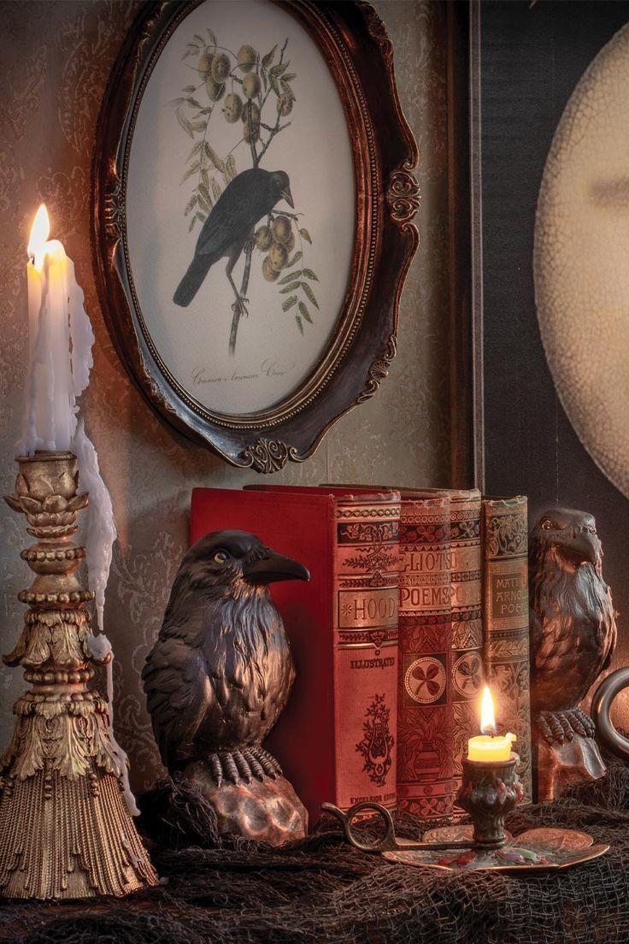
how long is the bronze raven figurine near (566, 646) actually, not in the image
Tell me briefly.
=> Around 0.19 metres long.
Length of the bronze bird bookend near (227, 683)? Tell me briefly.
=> Approximately 0.18 metres.
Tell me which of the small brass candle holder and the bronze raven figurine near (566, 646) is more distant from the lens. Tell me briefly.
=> Probably the bronze raven figurine.
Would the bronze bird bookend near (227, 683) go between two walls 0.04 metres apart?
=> nope
